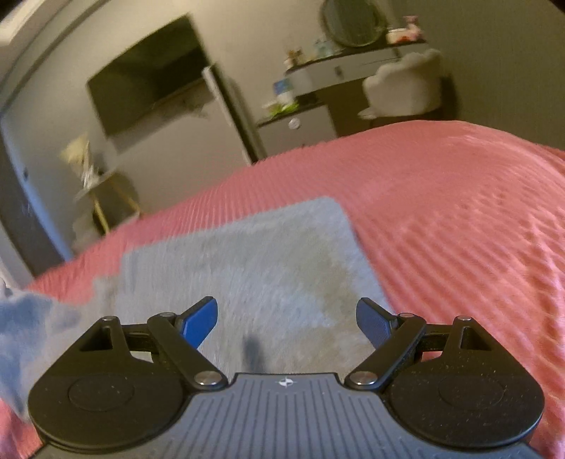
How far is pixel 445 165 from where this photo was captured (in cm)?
31.8

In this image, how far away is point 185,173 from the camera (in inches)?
71.68

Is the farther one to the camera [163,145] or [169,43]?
[163,145]

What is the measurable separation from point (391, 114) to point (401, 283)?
1.223m

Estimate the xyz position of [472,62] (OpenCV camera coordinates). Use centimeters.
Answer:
(84.8, -83.5, 78.0)

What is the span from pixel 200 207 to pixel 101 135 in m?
1.852

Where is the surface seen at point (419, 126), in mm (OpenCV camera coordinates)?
(292, -262, 501)

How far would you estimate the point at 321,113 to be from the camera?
1277 mm

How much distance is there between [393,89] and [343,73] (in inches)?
11.90

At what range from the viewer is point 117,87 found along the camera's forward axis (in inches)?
54.21

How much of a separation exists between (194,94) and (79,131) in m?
1.112

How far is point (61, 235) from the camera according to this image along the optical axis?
78.47 inches

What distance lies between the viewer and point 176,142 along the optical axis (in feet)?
5.578

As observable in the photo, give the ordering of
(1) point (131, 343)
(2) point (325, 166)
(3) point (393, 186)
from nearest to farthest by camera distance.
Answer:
(1) point (131, 343) < (3) point (393, 186) < (2) point (325, 166)

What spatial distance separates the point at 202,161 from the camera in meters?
1.780

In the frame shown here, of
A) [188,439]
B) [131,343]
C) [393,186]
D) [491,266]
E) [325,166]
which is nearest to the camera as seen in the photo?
[188,439]

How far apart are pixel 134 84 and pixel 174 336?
2.037 metres

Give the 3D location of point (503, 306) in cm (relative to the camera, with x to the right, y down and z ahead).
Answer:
(14.4, 4.2, 13.1)

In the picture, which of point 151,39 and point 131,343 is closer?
point 131,343

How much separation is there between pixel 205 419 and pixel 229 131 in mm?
1861

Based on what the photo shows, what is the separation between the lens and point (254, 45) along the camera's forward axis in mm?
1332

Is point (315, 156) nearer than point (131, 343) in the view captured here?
No

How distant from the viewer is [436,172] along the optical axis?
313mm
